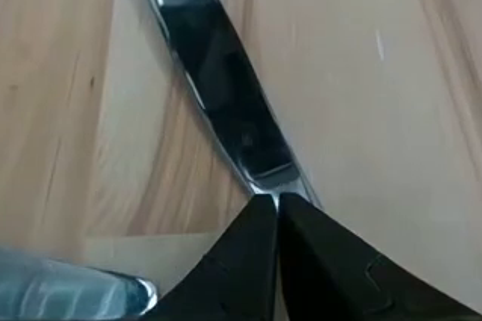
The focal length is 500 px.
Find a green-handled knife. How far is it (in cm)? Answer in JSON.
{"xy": [213, 65], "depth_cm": 12.2}
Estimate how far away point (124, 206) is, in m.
0.111
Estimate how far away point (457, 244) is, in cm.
10.6
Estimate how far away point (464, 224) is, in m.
0.107
